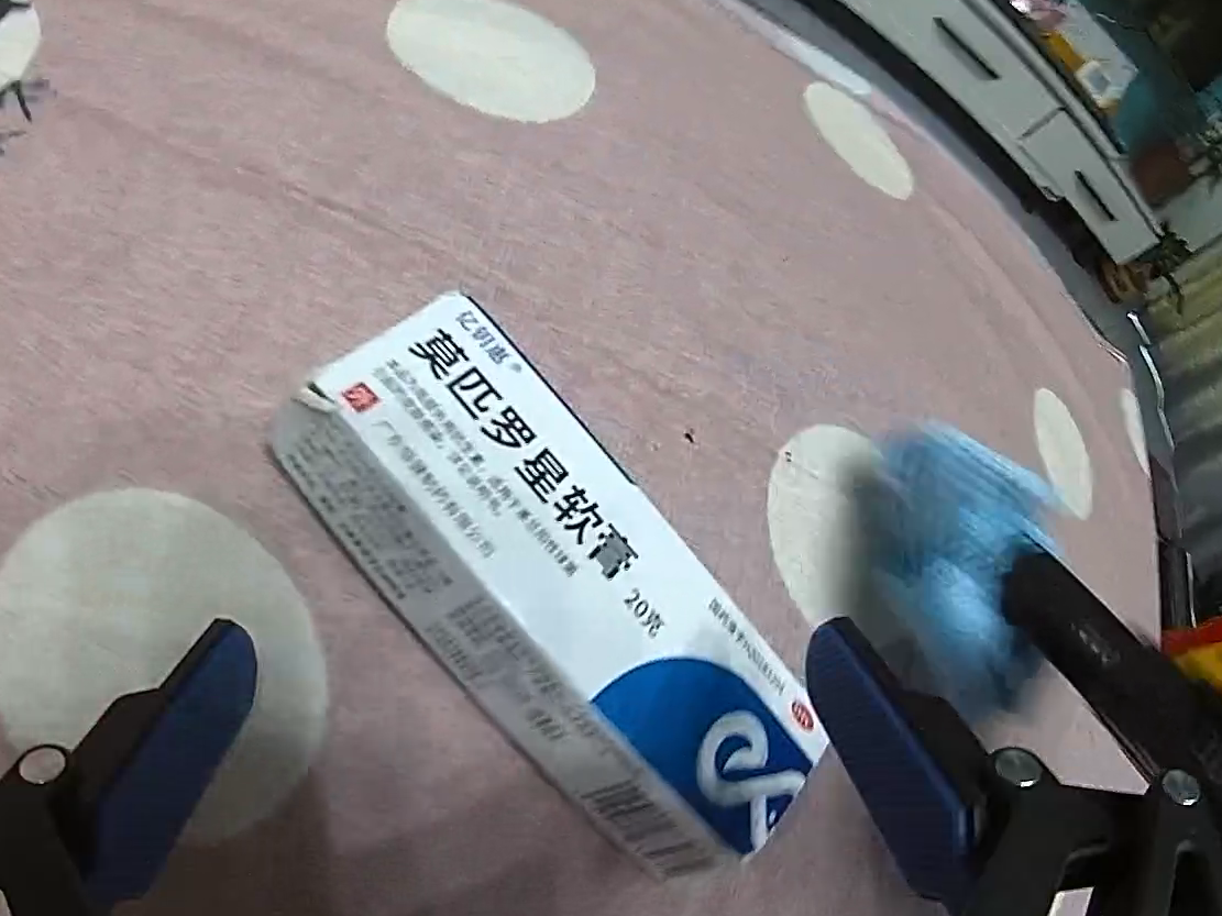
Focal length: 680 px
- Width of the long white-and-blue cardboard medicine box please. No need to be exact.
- Probably around 5cm.
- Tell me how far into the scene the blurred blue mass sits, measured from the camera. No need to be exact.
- Somewhere near 15cm.
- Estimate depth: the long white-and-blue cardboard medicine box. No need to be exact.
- Roughly 12cm.
